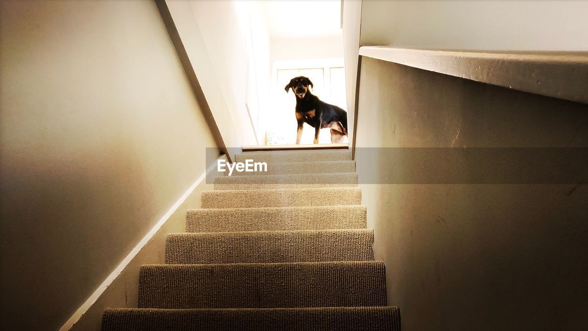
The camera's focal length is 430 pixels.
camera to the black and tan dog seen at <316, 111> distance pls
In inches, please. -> 133.7 in
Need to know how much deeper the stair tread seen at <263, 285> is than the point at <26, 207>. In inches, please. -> 14.7 in
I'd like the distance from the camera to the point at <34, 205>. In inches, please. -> 42.1 in
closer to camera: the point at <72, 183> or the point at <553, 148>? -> the point at <553, 148>
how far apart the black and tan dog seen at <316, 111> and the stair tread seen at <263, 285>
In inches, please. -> 85.1 in
